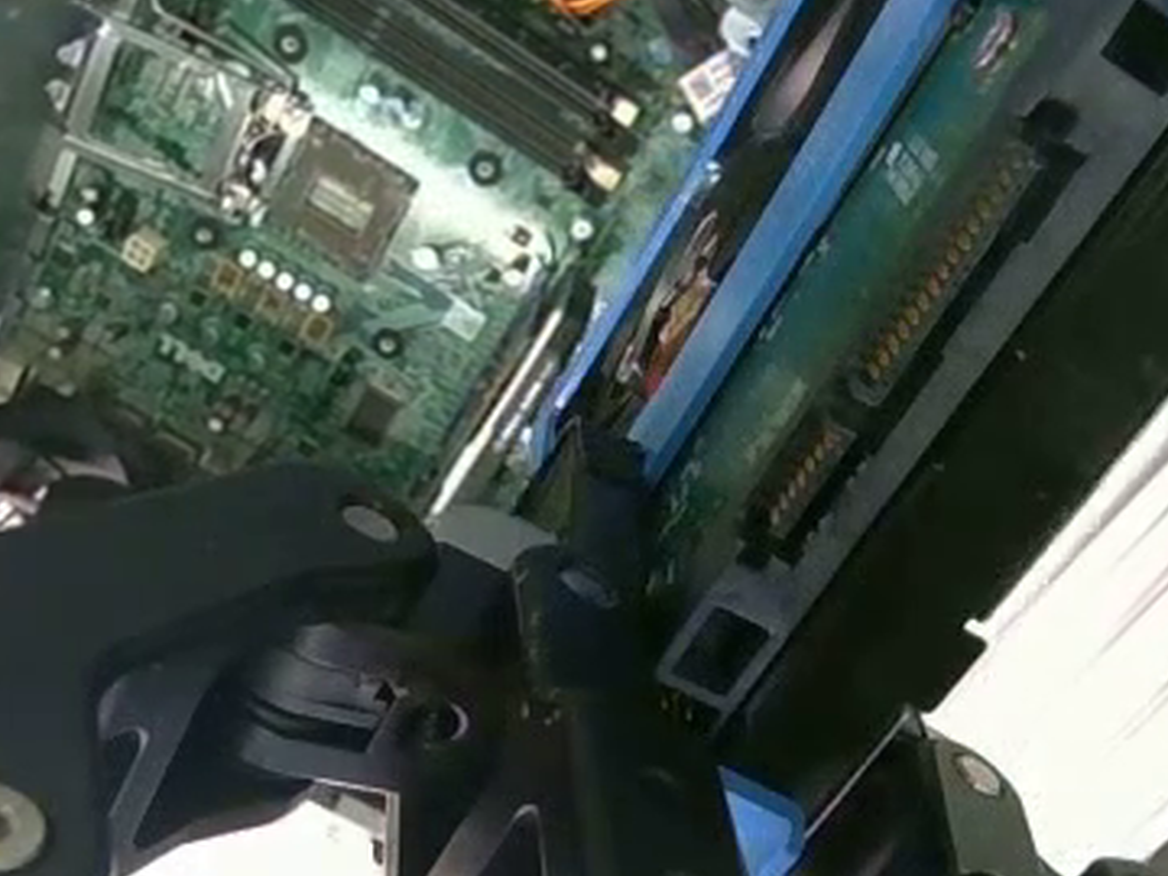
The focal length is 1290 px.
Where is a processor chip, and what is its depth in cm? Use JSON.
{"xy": [342, 199], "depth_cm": 44.9}
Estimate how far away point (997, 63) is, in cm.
11.3
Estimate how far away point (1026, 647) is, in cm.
54.7
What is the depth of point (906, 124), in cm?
12.7
